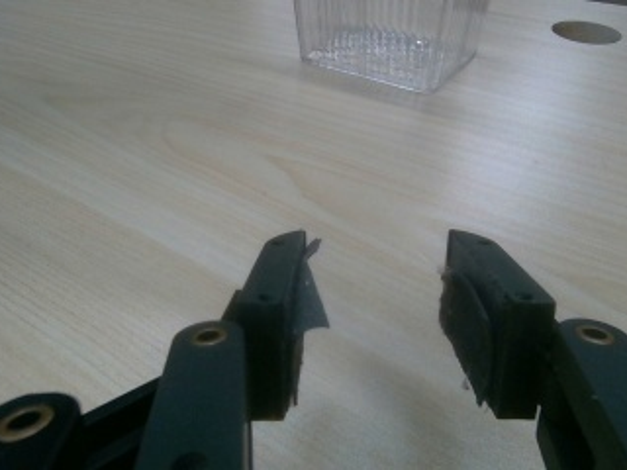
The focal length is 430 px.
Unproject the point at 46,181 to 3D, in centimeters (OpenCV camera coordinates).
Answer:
(-12.7, -2.6, 21.0)

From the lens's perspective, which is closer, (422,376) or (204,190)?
(422,376)

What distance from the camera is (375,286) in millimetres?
155

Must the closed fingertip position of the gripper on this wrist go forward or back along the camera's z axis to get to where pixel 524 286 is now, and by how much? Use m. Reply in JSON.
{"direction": "back", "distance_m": 0.040}

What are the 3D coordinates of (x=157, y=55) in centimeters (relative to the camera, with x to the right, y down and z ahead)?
(-11.0, -12.7, 30.7)

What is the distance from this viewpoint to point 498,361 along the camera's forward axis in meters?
0.072

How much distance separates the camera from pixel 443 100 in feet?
0.810

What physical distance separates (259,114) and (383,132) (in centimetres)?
7.1

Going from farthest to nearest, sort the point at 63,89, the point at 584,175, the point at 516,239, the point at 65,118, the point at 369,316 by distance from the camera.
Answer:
1. the point at 63,89
2. the point at 65,118
3. the point at 584,175
4. the point at 516,239
5. the point at 369,316

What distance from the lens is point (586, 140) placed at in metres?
0.212

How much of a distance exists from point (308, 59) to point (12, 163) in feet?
0.596

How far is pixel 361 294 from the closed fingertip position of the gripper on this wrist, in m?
0.043

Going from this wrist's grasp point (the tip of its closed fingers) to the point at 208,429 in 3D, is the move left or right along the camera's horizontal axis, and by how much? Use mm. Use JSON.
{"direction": "left", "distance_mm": 28}

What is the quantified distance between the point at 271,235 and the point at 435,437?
9.6 centimetres

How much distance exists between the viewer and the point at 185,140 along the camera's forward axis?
22.9 centimetres

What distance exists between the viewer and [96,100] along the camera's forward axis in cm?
26.4

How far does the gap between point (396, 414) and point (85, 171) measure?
0.601 feet

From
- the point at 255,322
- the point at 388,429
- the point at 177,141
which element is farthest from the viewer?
the point at 177,141

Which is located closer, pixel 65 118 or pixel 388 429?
pixel 388 429

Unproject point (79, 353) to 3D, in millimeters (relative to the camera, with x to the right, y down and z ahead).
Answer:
(-76, 39, 143)

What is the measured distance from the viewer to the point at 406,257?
16.3 cm

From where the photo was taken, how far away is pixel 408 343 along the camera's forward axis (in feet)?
0.450

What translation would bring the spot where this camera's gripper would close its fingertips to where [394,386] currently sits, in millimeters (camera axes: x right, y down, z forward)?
(9, 40, 16)

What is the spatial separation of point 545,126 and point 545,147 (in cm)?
2.2

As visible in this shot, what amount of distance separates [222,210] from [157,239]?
0.029 m

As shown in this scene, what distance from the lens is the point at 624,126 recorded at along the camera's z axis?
219 millimetres

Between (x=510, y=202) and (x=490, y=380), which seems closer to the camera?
(x=490, y=380)
